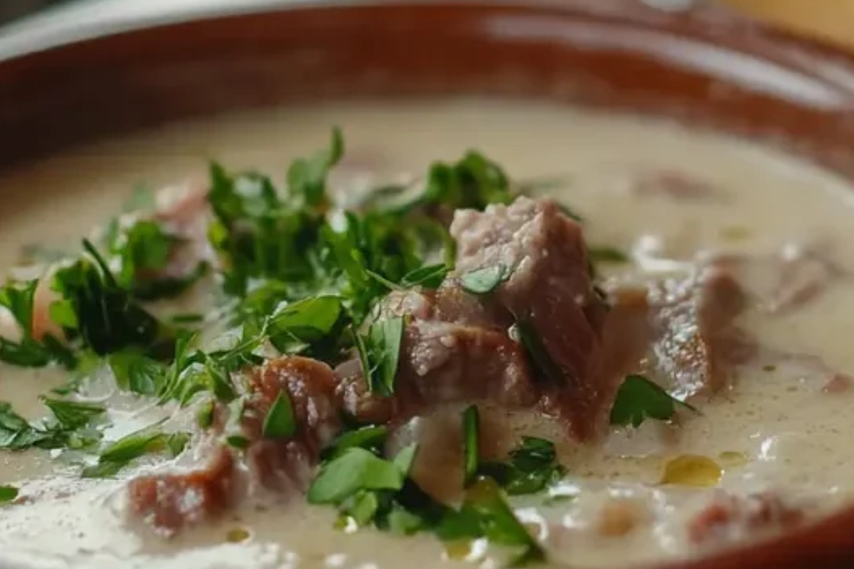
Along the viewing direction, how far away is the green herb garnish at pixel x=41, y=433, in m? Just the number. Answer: 0.331
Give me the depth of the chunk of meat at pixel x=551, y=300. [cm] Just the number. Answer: 33.2
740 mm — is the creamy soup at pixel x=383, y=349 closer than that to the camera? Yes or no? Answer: yes
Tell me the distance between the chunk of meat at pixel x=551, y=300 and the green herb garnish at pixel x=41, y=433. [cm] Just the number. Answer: 5.7
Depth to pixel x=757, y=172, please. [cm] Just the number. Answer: 39.5
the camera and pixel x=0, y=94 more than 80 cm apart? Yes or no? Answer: no
